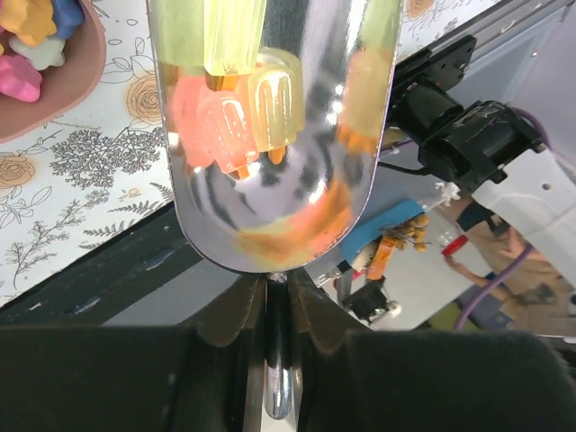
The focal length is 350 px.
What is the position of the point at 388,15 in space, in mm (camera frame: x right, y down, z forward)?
(25, -47, 81)

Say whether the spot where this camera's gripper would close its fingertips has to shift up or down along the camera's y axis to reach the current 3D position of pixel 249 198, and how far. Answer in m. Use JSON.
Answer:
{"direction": "up", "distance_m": 0.024}

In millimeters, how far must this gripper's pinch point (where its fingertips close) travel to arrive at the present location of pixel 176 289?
369

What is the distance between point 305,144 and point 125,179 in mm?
239

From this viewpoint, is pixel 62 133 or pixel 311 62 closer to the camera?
pixel 311 62

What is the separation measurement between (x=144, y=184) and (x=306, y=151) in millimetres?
246

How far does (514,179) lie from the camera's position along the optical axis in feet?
1.062

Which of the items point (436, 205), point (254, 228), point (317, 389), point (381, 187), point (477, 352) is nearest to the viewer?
point (477, 352)

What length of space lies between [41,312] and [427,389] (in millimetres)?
430

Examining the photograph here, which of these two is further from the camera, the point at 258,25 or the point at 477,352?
the point at 258,25

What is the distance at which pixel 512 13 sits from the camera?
42.8 centimetres

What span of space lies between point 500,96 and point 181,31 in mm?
681

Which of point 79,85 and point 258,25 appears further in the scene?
point 79,85

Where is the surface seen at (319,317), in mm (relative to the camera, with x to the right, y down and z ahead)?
(9, 23, 81)

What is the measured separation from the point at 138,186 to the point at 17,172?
0.288 feet

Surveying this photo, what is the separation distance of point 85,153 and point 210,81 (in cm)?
21.3

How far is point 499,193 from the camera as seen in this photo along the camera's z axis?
0.329 meters

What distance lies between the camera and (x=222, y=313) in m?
0.083

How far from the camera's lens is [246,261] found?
0.343ft

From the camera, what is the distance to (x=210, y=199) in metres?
0.096

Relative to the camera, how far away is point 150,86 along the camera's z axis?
241 millimetres

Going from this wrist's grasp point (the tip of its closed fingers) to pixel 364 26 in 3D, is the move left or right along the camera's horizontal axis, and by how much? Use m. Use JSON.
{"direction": "right", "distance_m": 0.020}

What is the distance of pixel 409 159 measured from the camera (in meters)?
0.588

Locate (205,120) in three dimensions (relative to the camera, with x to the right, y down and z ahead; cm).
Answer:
(-1.8, -2.4, 8.4)

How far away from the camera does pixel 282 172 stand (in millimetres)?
96

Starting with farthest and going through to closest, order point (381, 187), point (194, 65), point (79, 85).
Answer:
1. point (381, 187)
2. point (79, 85)
3. point (194, 65)

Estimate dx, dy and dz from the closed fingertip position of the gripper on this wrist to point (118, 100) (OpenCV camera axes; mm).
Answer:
(-108, -98, 86)
